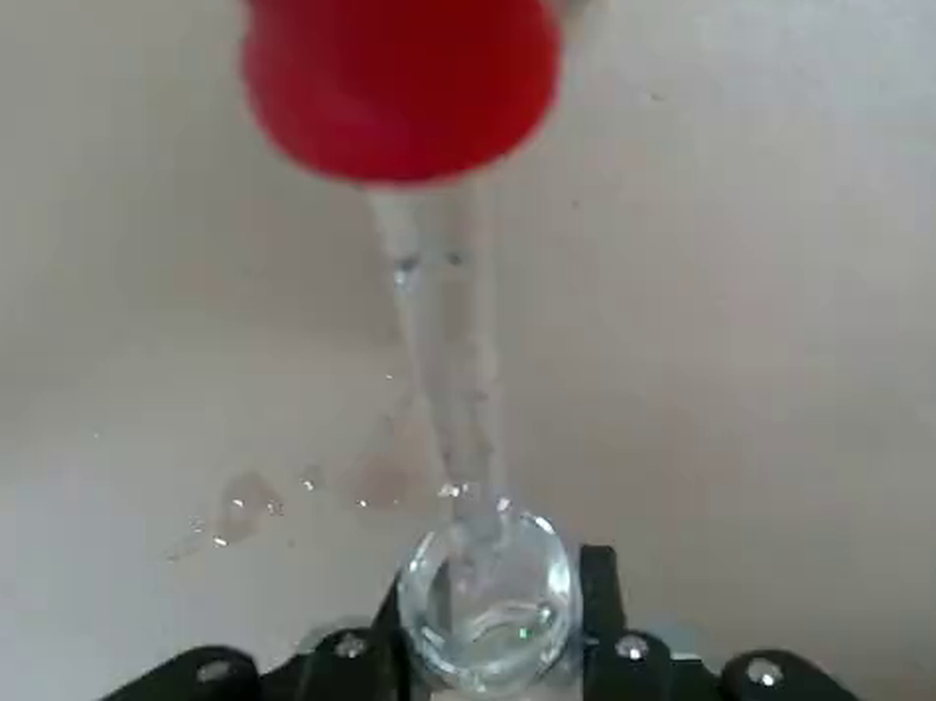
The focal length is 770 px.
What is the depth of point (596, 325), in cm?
30.5
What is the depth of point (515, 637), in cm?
11.7
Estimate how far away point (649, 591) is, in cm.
28.4
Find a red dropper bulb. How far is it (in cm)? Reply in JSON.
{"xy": [401, 40], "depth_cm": 5.8}
